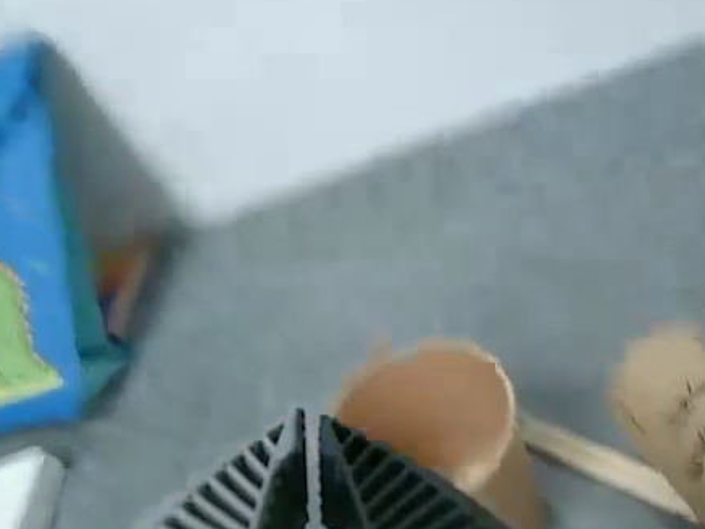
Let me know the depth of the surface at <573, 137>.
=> Around 47.4 cm.
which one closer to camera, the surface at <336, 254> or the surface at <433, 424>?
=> The surface at <433, 424>.
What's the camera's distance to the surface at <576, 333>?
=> Around 35.7 cm.
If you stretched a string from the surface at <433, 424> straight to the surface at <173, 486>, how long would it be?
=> Around 17.7 cm.
